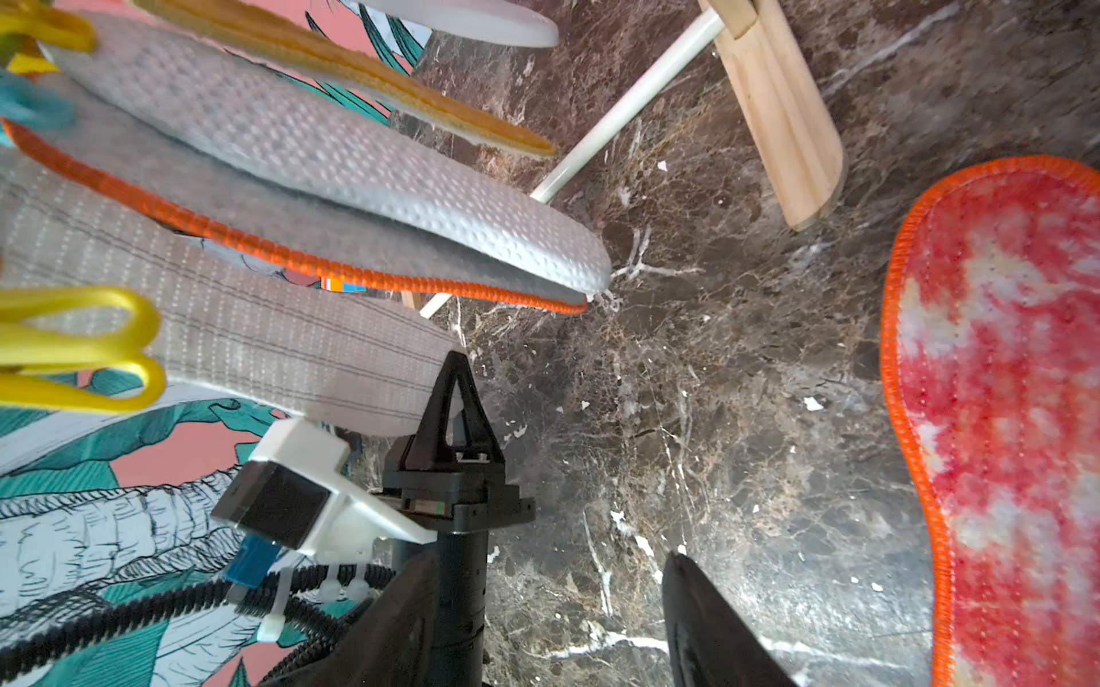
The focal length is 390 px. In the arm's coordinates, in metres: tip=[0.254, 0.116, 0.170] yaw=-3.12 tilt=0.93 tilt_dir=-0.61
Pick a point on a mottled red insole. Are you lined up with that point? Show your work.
Mottled red insole: at (1000, 415)
Where the gripper would land if lowered vertically: (771, 462)
Offset right in the image ≈ 0.079 m
Offset up in the image ≈ 0.031 m
Image right, in the arm's axes = (cos(yaw), sin(yaw)) = (cos(-3.12), sin(-3.12)) = (-1.000, -0.022)
Image up, in the arm's axes = (-sin(yaw), cos(yaw)) = (0.022, -1.000)
Move = offset right × image right + offset up × image up = 0.079 × (-1.000, -0.022) + 0.031 × (0.022, -1.000) = (-0.078, -0.033) m
Goal = tip + move = (0.254, 0.116) + (-0.078, -0.033) = (0.176, 0.083) m
Length of the move = √((-0.078)² + (-0.033)²) = 0.085 m
Lined up (within 0.02 m)? 0.085 ≥ 0.02, so no
